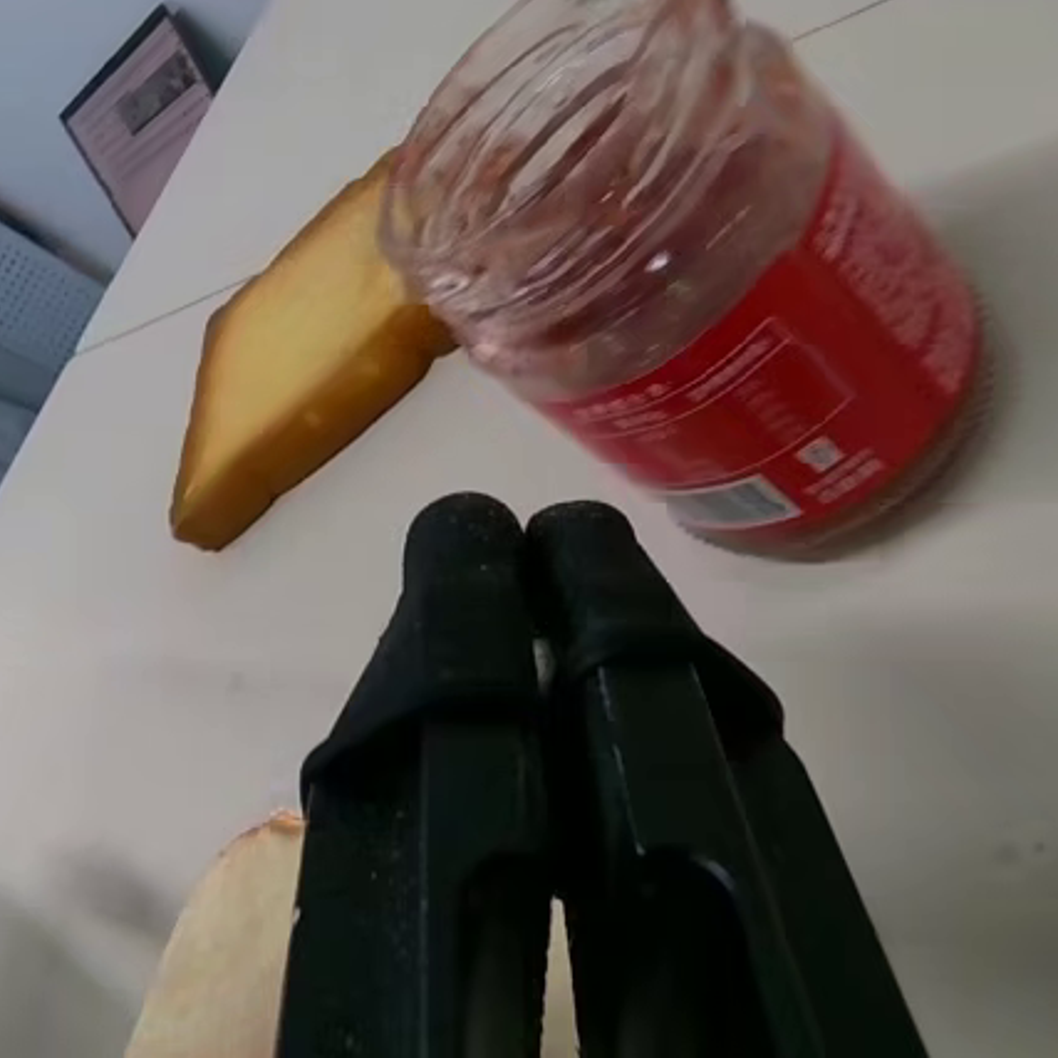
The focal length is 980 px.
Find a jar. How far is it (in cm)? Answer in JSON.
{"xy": [640, 216], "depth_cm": 11.0}
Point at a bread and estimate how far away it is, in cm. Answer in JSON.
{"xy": [320, 340], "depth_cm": 29.6}
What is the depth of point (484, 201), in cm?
12.6
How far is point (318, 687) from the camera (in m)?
0.239
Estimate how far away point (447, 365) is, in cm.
27.2
